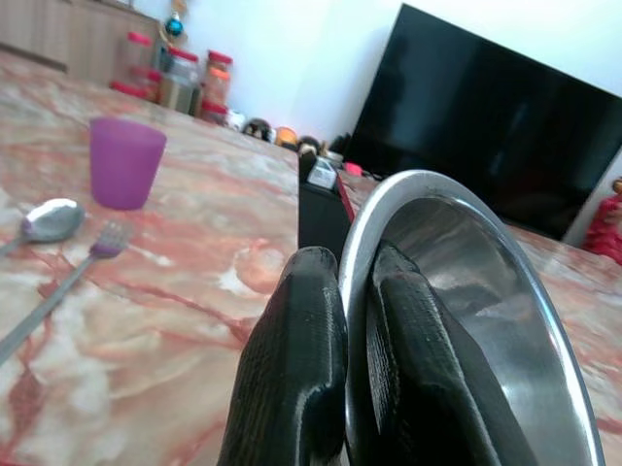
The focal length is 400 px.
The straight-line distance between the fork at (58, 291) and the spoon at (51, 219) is 8.4 centimeters.
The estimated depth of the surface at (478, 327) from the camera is 16.7 centimeters.
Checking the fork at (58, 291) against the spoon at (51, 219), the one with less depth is the fork.
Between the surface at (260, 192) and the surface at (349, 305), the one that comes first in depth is the surface at (349, 305).
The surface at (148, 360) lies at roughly 24.4 centimeters from the camera.
